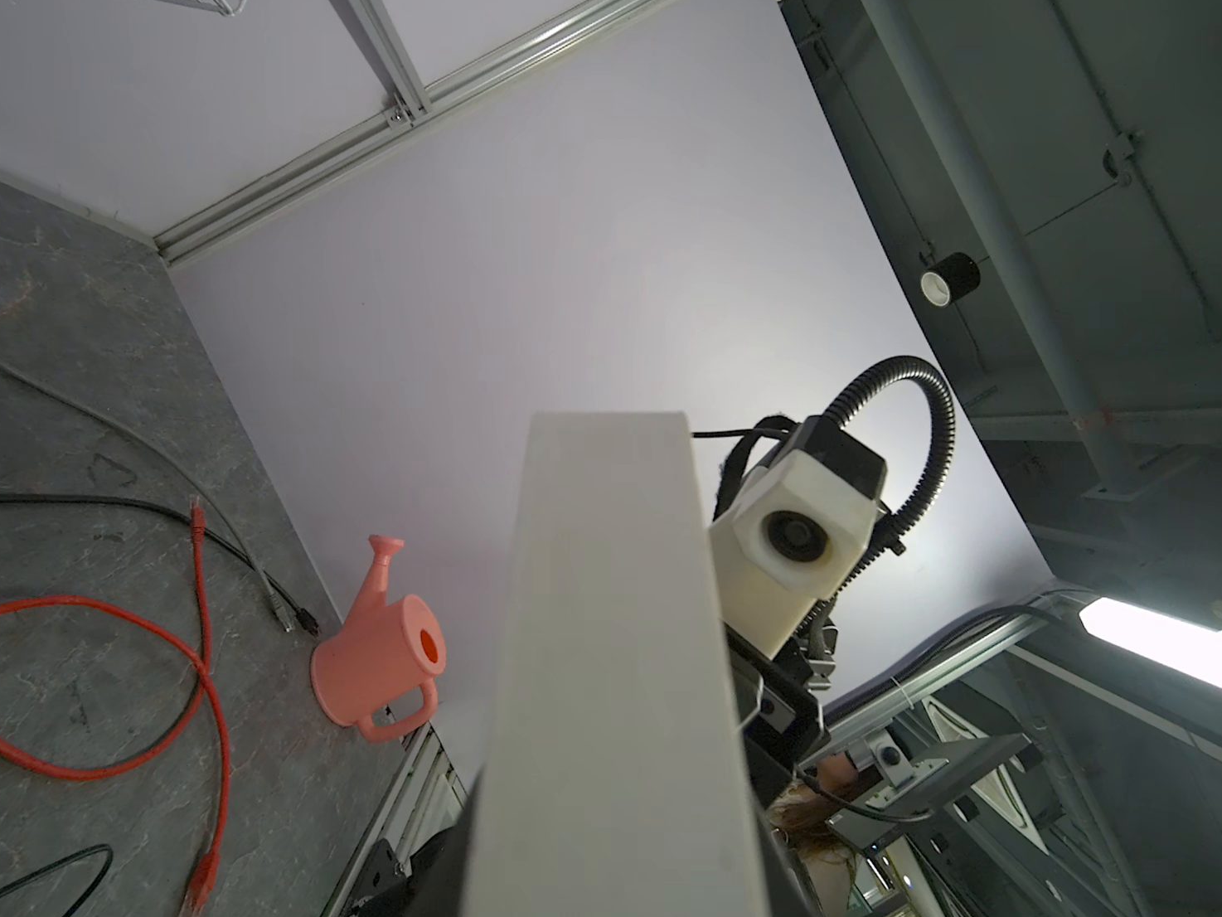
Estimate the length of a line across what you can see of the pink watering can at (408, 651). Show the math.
Real size ~ 12.7 cm
Opposite edges: (344, 621), (444, 669)
Size in the image = sqrt((444 - 344)**2 + (669 - 621)**2) = 111 px
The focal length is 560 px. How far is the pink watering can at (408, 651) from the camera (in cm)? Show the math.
Depth = focal length * real size / size in the image = 560 * 12.7 / 111 = 64.1 cm
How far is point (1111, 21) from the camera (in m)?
2.188
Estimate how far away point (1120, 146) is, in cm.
229.9
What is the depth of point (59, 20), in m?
0.477
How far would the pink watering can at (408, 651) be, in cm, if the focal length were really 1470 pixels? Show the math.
Depth = focal length * real size / size in the image = 1470 * 12.7 / 111 = 168.2 cm
